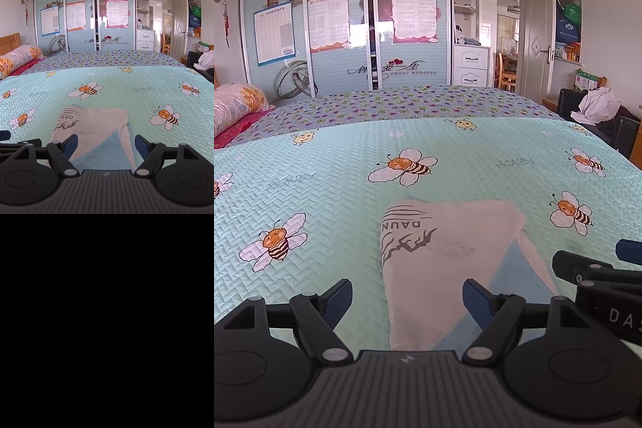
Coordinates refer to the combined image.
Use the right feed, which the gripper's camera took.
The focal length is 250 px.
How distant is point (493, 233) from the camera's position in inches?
14.12

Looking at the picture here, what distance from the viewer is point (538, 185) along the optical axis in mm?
524

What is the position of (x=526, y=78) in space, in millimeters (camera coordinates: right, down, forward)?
(1328, -1785, 2696)

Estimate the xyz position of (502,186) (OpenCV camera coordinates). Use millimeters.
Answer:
(162, -60, 512)

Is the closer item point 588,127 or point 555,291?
point 555,291

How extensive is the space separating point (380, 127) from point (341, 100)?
0.624m

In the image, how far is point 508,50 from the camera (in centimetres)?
437.8

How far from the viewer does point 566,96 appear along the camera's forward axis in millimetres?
1526

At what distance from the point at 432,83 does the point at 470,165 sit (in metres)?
2.031

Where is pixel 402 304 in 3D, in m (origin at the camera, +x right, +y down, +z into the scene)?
(-0.027, 0.102, 0.263)

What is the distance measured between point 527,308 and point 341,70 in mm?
2545

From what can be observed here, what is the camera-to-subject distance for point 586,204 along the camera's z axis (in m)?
0.469

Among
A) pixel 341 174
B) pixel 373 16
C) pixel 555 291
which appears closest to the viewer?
pixel 555 291

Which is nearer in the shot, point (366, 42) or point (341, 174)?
point (341, 174)

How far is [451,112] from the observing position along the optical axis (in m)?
0.982

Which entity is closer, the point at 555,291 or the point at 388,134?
the point at 555,291

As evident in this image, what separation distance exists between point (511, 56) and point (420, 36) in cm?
368.7

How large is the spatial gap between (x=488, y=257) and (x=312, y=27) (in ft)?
8.327

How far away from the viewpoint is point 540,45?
2.126 metres

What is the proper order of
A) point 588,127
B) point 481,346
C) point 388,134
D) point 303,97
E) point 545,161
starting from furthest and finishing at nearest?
1. point 303,97
2. point 588,127
3. point 388,134
4. point 545,161
5. point 481,346

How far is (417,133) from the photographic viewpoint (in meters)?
0.756

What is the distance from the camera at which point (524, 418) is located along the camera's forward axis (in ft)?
0.124

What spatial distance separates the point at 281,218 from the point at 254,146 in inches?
21.57
